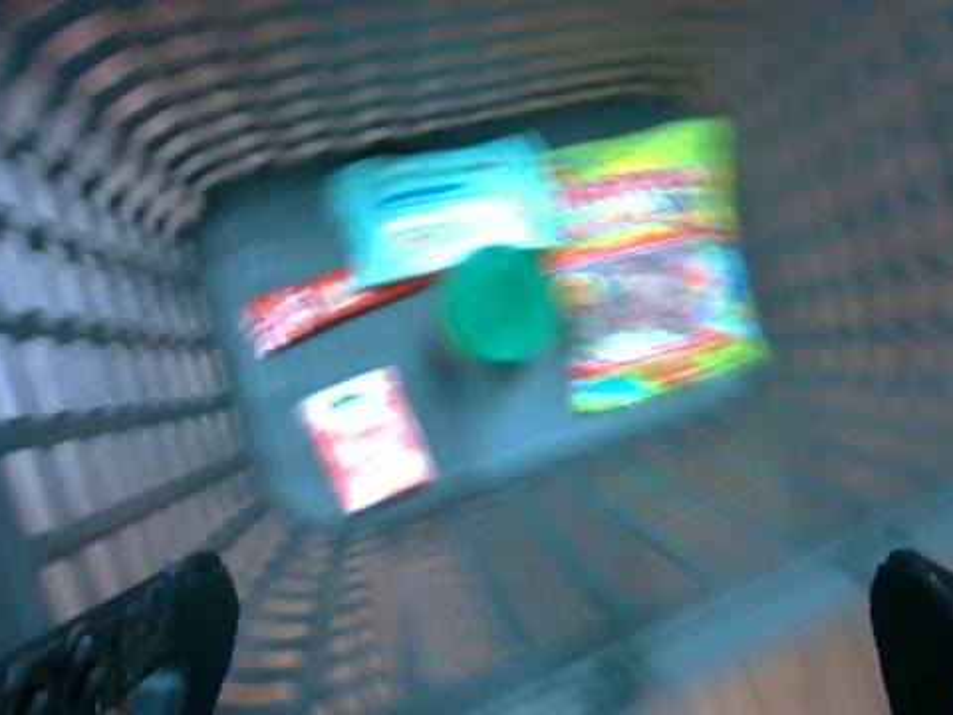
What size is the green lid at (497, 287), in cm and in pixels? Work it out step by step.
Real size ≈ 6.3 cm
Opposite edges: (497, 247), (497, 362)
Size in the image = 362 − 247 = 115 px
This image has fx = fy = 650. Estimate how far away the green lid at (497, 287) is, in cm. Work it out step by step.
Depth = focal length × real size ÷ size in the image = 650 × 6.3 ÷ 115 = 35.6 cm
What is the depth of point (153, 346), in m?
0.30
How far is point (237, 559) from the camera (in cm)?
30.0
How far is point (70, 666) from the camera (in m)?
0.07
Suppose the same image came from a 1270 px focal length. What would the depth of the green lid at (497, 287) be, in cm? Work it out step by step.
Depth = focal length × real size ÷ size in the image = 1270 × 6.3 ÷ 115 = 69.6 cm
